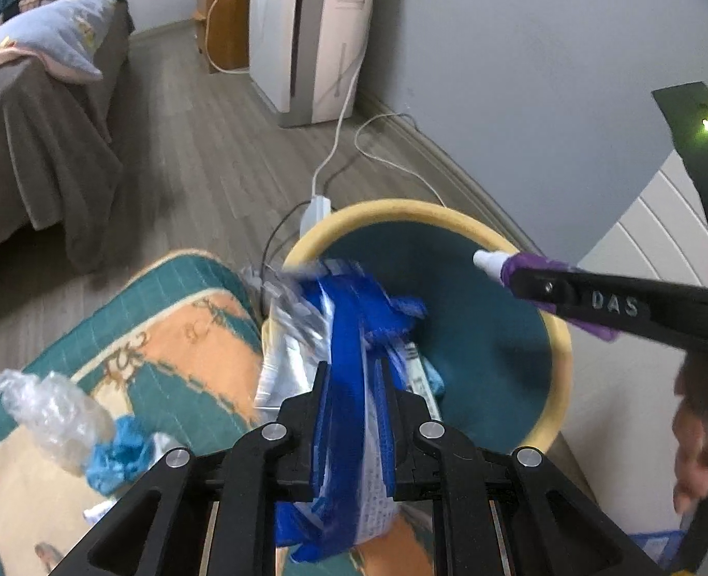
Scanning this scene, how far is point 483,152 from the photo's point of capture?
60.8cm

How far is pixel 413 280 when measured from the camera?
363 mm

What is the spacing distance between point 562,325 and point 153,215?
2.419ft

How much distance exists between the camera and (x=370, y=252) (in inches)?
12.17

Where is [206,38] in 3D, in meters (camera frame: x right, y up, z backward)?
(-0.605, 1.023, -0.898)

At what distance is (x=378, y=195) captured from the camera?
69.6 cm

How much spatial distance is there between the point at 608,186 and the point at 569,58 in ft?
0.754

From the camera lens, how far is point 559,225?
510 mm

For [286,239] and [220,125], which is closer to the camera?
[286,239]

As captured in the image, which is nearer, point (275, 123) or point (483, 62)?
point (483, 62)

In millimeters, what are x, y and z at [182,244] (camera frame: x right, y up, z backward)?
(-333, 86, -554)

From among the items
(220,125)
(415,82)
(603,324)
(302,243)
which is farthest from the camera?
(220,125)

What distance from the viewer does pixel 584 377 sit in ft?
1.244

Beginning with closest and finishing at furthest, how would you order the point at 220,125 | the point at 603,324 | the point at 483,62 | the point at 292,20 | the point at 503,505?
the point at 503,505 < the point at 603,324 < the point at 483,62 < the point at 292,20 < the point at 220,125

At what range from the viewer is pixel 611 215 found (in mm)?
402

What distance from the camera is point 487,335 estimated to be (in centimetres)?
33.7

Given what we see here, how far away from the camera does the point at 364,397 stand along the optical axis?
0.369ft

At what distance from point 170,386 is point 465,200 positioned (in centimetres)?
69.3

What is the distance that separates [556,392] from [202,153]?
2.862 feet

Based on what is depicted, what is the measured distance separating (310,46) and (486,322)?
0.753 metres

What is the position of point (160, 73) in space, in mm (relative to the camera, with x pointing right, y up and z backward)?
(-924, 1020, -1049)

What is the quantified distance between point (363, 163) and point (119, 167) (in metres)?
0.595
